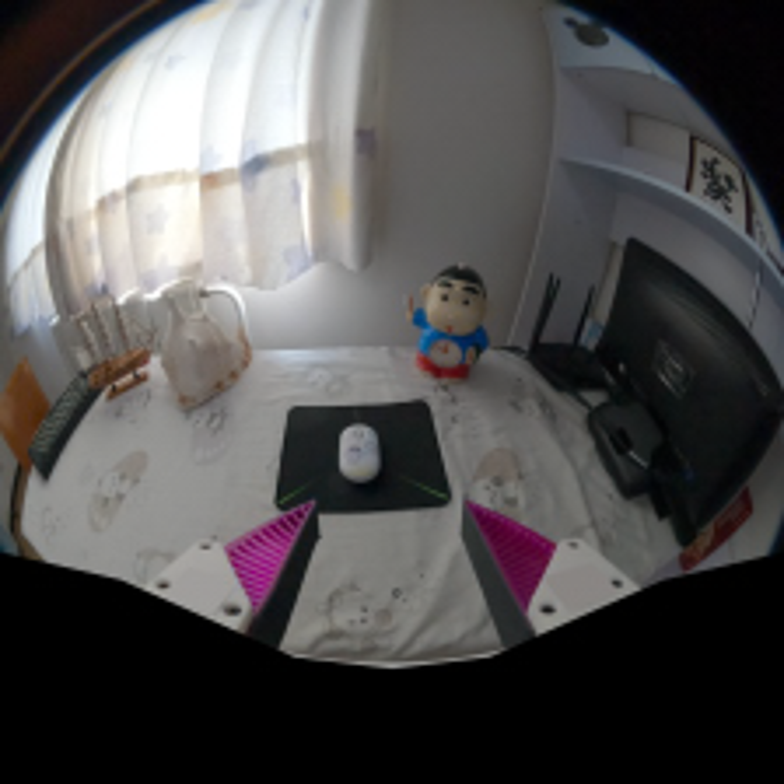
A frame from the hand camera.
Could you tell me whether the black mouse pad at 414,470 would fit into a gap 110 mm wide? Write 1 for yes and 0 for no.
0
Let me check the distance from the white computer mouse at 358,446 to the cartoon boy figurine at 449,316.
264 mm
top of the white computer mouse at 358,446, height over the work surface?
30 mm
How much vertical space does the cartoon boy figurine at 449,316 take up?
214 mm
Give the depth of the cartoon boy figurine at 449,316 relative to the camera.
509 mm
